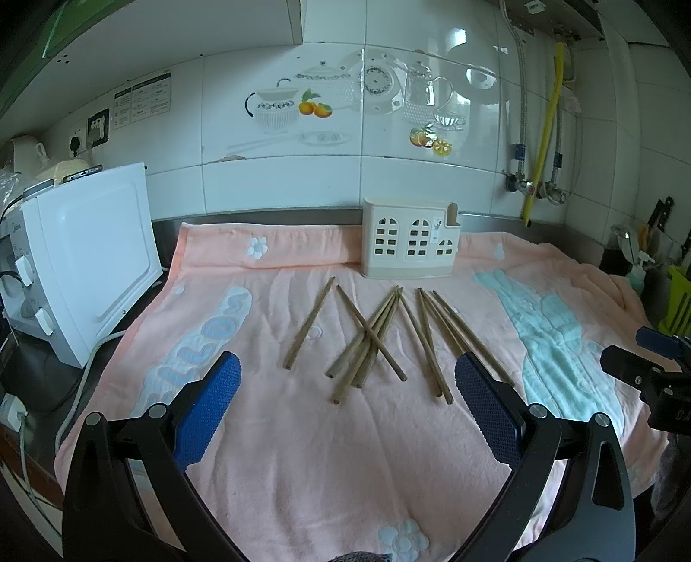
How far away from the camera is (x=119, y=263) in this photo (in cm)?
31.8

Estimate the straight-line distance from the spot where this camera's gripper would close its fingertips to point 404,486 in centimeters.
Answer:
15.1

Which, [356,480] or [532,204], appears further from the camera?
[532,204]

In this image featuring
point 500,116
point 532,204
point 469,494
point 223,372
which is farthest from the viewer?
point 532,204

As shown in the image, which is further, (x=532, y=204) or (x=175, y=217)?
(x=532, y=204)

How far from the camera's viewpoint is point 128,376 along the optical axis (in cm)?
23.6

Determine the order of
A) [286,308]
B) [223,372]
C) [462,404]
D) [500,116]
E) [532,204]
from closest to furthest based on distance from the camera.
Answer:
1. [223,372]
2. [462,404]
3. [286,308]
4. [500,116]
5. [532,204]

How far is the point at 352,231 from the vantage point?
0.518 m

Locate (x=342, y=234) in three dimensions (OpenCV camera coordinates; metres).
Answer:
(-0.010, -0.088, 0.517)

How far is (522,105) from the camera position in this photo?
413 mm

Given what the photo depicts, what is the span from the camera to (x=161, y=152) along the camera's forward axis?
41.5cm

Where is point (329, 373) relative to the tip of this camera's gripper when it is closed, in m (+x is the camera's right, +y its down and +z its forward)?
(-0.020, 0.071, 0.156)

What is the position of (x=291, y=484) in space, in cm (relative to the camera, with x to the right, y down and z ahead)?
(-4.6, 16.9, 16.8)

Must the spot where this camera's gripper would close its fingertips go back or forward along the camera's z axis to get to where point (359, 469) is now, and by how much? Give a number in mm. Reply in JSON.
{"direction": "forward", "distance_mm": 55}

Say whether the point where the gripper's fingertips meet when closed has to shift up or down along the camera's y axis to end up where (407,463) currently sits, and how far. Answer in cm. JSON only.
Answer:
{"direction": "down", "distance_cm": 12.7}

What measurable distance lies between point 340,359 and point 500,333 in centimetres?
24.6

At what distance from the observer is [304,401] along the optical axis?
0.251m

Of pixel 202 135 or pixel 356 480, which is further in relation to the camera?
pixel 202 135

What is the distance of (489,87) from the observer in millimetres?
429

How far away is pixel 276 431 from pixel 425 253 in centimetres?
39.8

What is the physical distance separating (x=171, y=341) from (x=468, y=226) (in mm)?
620

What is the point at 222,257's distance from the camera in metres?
0.493

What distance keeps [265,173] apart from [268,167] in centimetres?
1.4

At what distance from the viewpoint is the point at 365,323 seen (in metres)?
0.364

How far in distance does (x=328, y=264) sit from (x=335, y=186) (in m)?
0.159

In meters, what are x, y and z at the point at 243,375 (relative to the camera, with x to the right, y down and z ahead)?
(-0.120, 0.110, 0.275)

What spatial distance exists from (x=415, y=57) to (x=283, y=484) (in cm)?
69.7
